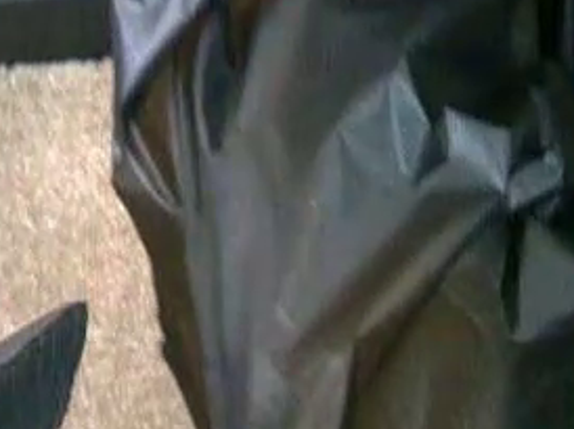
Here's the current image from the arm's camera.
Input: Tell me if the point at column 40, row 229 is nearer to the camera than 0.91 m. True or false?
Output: True.
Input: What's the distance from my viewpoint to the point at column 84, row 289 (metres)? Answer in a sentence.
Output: Relative to the camera, the point at column 84, row 289 sits at a depth of 0.42 m.
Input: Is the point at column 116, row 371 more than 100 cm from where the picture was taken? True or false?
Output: False.
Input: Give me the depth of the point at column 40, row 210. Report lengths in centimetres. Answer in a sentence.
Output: The point at column 40, row 210 is at a depth of 44 cm.
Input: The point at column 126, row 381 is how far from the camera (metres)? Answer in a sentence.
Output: From the viewpoint of this photo, the point at column 126, row 381 is 0.40 m away.
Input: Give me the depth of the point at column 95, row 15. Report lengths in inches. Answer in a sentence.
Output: From where the picture was taken, the point at column 95, row 15 is about 18 in away.
